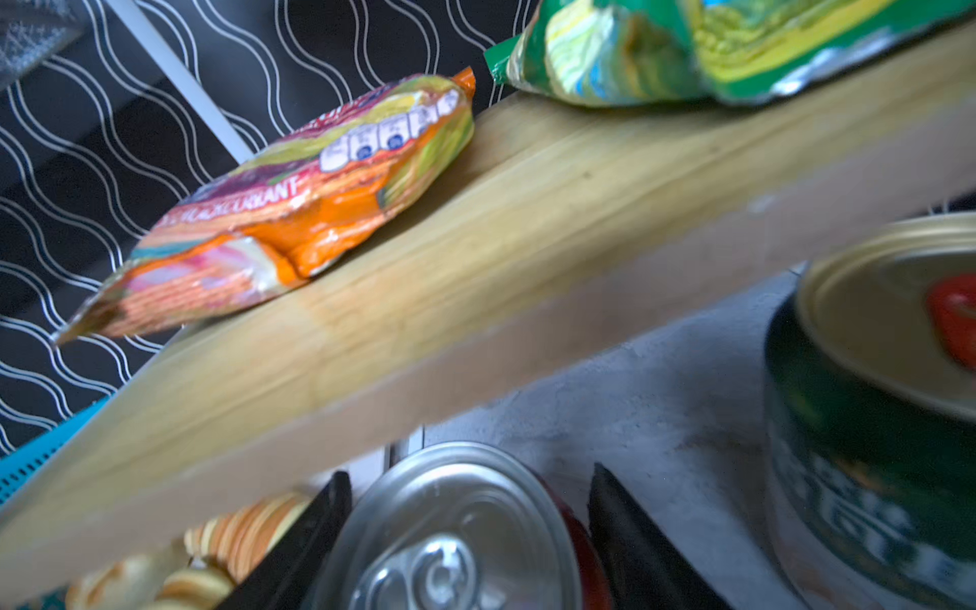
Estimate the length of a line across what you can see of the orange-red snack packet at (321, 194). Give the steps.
Physical size ≈ 12.1 cm
Edges: (95, 333), (471, 102)
Size in the image = √((471 - 95)² + (333 - 102)²) = 441 px
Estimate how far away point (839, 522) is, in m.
0.08
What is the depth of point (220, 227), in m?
0.09
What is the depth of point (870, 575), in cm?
8.1
